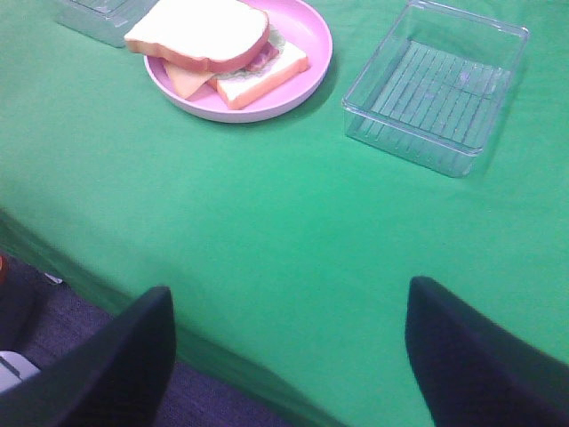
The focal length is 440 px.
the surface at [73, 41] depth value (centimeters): 54
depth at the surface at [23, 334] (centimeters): 102
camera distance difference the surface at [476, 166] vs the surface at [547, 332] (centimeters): 9
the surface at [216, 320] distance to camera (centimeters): 35
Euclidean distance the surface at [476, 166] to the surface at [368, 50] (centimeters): 19
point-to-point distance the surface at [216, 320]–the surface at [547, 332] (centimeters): 26
